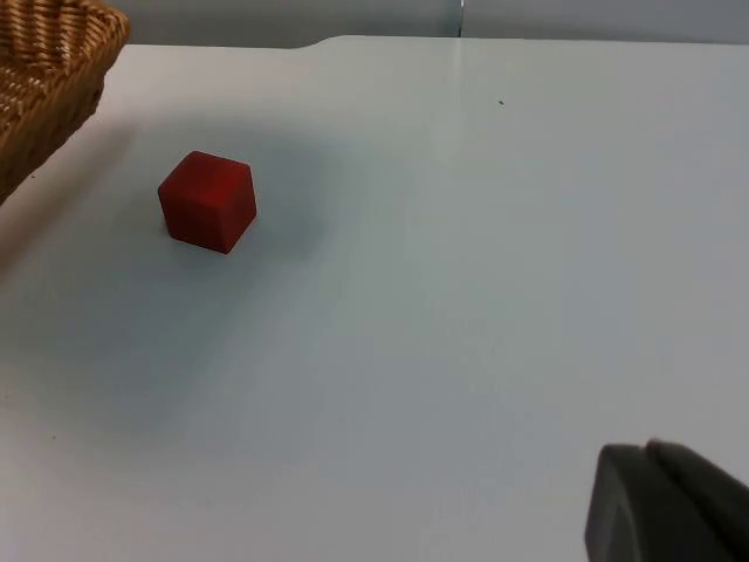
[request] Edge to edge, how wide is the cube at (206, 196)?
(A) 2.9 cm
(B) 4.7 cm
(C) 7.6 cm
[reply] C
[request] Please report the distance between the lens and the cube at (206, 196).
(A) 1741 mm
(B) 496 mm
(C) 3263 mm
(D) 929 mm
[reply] B
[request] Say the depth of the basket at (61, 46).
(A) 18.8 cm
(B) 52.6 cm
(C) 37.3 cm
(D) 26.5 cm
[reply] B
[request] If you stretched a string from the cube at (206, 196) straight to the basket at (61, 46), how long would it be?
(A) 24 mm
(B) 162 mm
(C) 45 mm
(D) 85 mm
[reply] B
